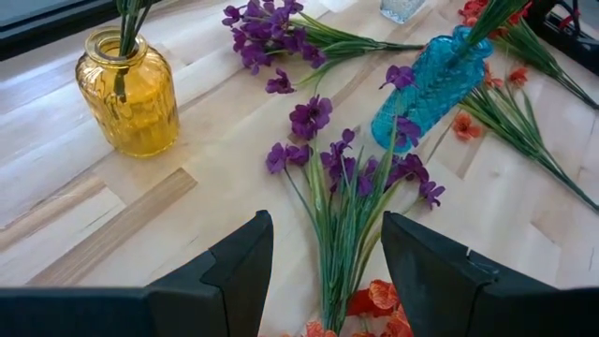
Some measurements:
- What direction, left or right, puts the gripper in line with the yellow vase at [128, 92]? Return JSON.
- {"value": "left"}
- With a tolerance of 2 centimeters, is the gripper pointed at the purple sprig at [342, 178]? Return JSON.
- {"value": false}
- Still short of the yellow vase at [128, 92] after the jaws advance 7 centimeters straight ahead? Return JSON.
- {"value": true}
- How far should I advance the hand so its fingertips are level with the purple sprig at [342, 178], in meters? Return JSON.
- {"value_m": 0.169}
